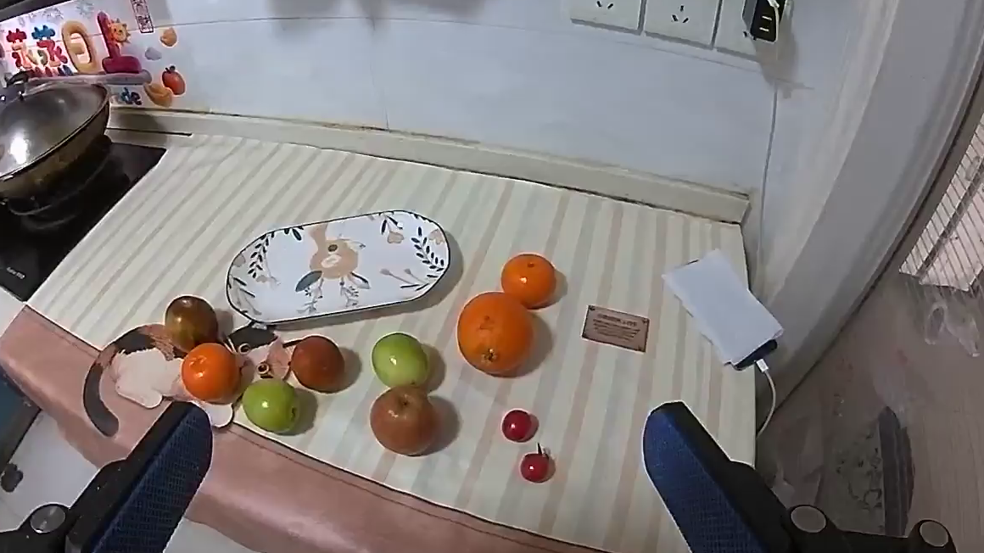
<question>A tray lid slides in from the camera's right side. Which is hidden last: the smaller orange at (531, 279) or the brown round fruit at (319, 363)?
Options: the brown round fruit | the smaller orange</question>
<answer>the brown round fruit</answer>
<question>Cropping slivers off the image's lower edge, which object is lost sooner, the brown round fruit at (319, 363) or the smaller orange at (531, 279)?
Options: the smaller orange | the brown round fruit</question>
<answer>the brown round fruit</answer>
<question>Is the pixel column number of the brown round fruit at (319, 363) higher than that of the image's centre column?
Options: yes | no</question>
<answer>no</answer>
